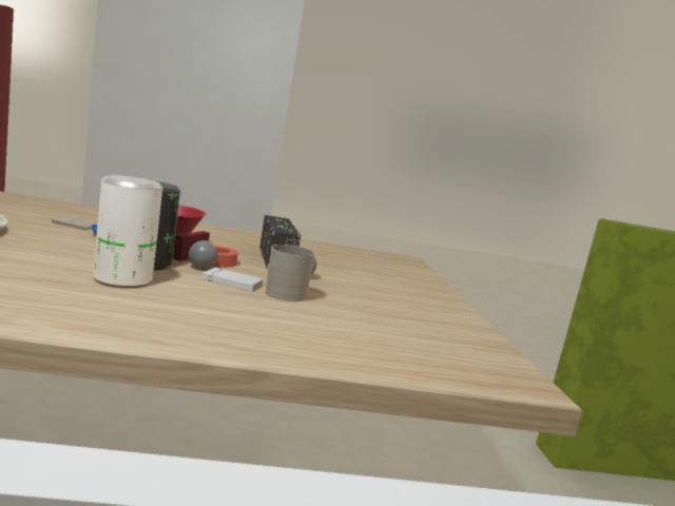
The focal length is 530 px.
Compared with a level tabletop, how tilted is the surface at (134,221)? Roughly 90°.
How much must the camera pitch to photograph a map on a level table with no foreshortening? Roughly 78°.
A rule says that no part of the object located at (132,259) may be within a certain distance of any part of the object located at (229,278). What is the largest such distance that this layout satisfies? Roughly 3 inches.
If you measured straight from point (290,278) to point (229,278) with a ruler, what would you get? Roughly 3 inches.
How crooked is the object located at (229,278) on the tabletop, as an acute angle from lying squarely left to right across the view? Roughly 14°.
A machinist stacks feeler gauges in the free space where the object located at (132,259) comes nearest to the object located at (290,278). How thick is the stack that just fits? Roughly 5 inches.
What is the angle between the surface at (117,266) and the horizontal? Roughly 90°.
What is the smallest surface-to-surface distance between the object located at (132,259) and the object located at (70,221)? Roughly 9 inches.
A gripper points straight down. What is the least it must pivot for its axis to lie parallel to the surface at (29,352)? Roughly 0°.
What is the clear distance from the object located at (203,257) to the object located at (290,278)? Roughly 4 inches.
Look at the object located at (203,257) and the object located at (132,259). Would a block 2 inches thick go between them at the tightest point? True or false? True.
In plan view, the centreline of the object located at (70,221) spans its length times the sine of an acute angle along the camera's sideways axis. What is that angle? Roughly 81°.
